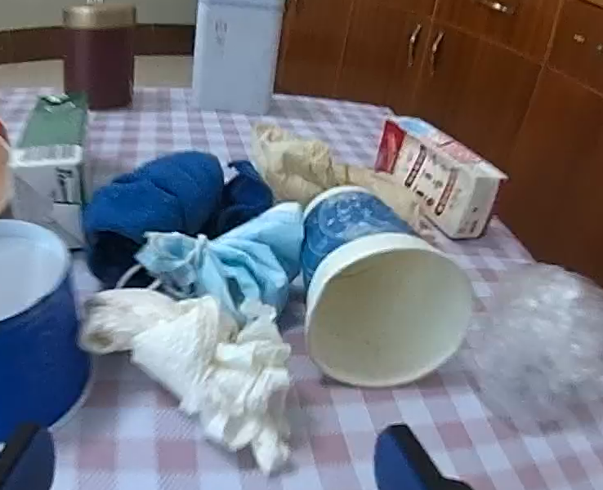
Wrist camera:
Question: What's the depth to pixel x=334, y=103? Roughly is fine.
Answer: approximately 58 cm

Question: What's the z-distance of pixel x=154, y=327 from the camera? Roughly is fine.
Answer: approximately 17 cm

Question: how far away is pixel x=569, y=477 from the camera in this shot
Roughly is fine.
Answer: approximately 19 cm

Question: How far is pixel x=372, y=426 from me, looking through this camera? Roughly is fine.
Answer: approximately 19 cm

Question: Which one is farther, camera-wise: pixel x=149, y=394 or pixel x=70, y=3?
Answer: pixel x=70, y=3

